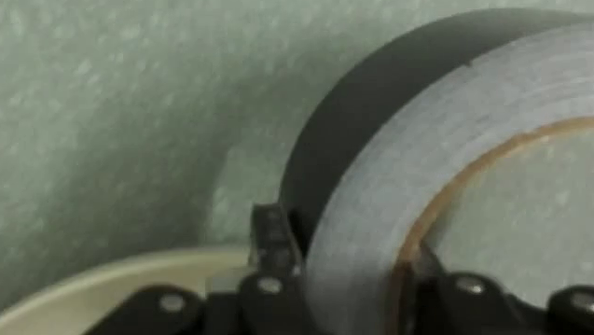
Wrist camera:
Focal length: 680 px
camera-to-point (291, 120) distance: 23.5 cm
closer: point (97, 20) or point (375, 155): Point (375, 155)
point (291, 120) / point (375, 155) distance: 10.1 cm
point (201, 105) observed depth: 22.5 cm
camera-to-point (538, 179) distance: 26.9 cm
point (368, 243) depth (from camera): 14.1 cm
Euclidean distance point (538, 179) to point (246, 181): 11.0 cm
